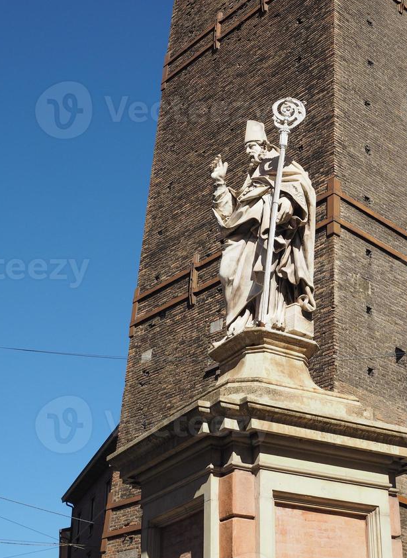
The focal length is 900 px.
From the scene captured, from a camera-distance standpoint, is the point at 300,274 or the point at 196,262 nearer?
the point at 300,274

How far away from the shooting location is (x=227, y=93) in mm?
22409

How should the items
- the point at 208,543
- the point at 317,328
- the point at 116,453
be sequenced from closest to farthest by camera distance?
the point at 208,543 < the point at 116,453 < the point at 317,328

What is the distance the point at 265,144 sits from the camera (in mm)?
8002

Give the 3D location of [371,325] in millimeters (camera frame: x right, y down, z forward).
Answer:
(3188, 885, 17017)

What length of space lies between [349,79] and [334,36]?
3.29ft

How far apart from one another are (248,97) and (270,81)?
2.52 feet

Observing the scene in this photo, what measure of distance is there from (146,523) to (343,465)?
1.60 m

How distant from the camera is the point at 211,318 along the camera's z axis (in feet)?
63.4

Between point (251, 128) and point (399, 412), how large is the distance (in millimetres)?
10108

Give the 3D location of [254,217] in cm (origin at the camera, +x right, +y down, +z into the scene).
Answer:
(41, -50, 730)

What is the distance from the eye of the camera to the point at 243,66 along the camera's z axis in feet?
73.0

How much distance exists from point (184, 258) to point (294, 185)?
14054 millimetres

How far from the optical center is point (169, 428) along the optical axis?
254 inches

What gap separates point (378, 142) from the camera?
19.6 metres

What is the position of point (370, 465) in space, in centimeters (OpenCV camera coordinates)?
(122, 136, 657)

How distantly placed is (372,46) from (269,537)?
55.0 feet

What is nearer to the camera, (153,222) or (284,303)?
(284,303)

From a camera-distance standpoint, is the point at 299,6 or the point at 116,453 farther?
the point at 299,6

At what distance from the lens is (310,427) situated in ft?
20.4

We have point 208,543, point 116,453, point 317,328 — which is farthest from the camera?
point 317,328

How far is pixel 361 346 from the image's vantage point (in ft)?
54.2

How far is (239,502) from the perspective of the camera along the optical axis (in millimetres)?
5963
